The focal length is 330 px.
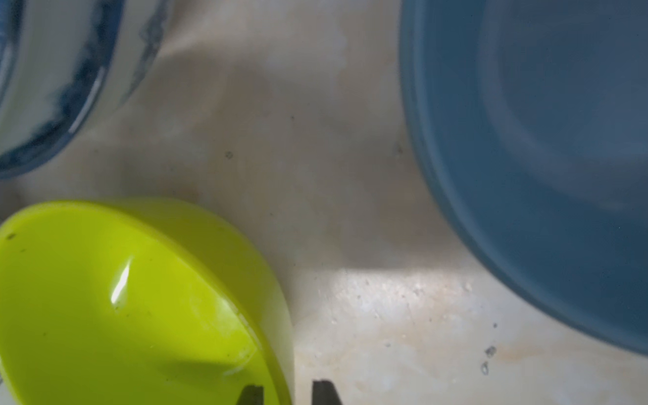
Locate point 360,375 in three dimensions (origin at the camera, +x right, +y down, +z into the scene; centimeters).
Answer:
(1.3, 6.5, 13.8)

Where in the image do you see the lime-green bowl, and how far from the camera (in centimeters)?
(120, 337), 13.6 centimeters

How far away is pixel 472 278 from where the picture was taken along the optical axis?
116mm

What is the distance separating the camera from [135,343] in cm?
13.8

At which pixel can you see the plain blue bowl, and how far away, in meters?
(605, 119), 0.091 meters

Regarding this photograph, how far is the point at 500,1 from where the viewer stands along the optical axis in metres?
0.080

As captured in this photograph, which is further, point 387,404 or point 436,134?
point 387,404

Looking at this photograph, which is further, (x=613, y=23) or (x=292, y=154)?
(x=292, y=154)

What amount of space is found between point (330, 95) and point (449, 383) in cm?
10.7

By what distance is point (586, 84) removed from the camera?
0.089m

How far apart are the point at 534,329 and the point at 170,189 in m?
0.138

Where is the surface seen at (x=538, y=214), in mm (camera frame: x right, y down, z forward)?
(52, 3, 89)

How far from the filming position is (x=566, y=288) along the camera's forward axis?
0.076 m

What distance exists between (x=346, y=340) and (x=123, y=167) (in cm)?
11.3

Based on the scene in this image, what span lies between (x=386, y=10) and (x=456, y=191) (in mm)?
58

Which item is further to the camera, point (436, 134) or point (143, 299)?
point (143, 299)

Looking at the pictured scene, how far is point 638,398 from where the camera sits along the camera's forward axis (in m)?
0.121

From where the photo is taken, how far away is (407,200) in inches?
4.41

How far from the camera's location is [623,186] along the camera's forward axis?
94 millimetres
